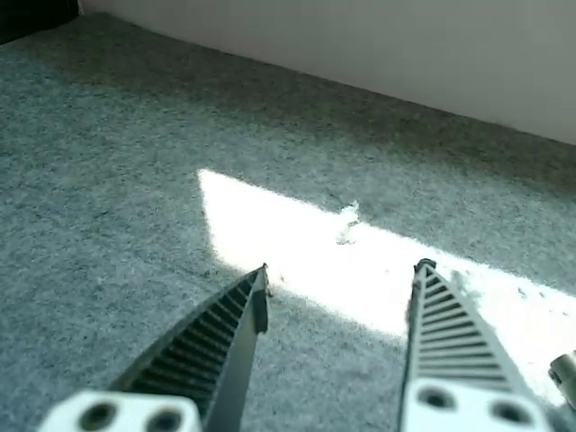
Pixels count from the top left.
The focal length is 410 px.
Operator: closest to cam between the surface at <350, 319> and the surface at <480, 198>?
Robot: The surface at <350, 319>
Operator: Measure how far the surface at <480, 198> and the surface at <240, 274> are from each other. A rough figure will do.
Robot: 21 centimetres
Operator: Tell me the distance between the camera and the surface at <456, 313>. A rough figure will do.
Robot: 10 centimetres
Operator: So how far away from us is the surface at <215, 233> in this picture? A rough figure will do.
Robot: 27 centimetres
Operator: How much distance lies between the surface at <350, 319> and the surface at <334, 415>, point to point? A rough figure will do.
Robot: 5 centimetres
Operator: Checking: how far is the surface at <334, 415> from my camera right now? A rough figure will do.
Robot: 20 centimetres
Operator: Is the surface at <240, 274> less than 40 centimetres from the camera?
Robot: Yes
